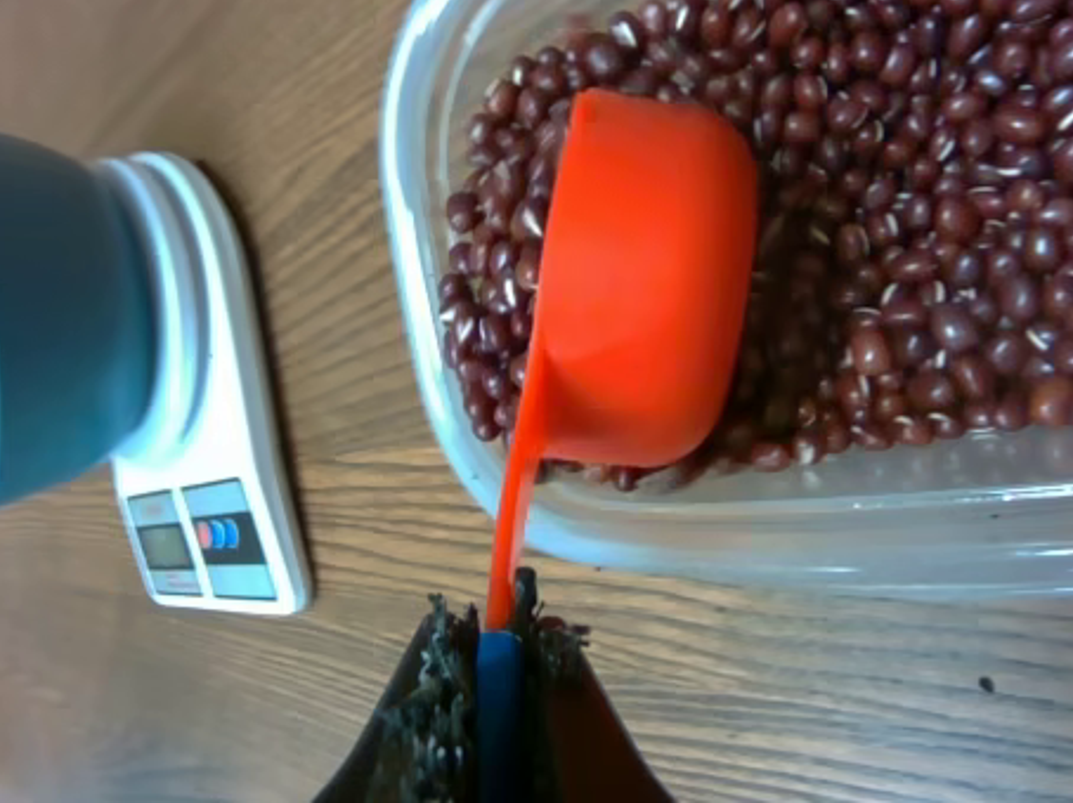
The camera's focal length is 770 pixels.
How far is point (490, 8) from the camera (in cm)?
14.0
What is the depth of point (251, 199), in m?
0.336
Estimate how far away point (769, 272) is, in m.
0.141
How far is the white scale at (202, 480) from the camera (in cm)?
34.9
